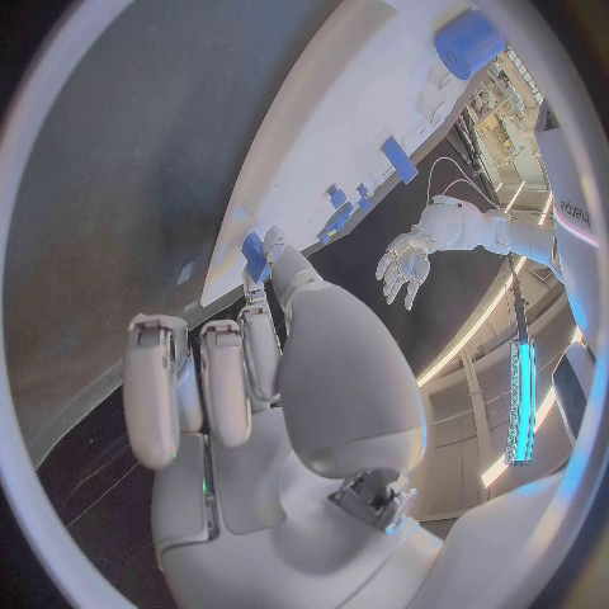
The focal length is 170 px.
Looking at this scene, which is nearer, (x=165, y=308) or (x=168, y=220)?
(x=168, y=220)

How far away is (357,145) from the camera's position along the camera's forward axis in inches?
3.67

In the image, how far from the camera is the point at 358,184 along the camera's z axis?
22.2 cm

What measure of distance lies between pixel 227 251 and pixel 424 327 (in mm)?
1346

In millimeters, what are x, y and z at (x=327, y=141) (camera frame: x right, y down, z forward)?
(15, -67, 72)

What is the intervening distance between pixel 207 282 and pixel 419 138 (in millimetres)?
367

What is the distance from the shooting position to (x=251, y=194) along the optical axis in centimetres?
7.9

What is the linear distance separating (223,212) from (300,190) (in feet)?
0.16

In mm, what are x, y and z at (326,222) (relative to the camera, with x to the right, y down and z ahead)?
(48, -111, 277)

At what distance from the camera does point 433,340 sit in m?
1.05

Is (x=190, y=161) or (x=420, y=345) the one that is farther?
(x=420, y=345)

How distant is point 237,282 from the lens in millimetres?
194

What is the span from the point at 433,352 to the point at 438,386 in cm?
172.1

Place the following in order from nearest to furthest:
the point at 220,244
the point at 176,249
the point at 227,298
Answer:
the point at 176,249 → the point at 220,244 → the point at 227,298

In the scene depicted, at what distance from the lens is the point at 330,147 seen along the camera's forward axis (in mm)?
78

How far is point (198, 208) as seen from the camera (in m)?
0.07

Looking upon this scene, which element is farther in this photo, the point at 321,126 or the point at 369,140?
the point at 369,140

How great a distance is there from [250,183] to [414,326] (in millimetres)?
1280

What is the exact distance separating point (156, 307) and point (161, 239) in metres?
0.06

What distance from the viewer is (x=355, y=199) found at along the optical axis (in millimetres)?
307

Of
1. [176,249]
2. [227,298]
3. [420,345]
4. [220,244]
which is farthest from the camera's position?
[420,345]

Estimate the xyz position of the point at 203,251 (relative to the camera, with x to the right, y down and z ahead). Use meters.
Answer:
(-0.065, -0.029, 0.104)

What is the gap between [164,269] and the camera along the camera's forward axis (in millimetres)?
85
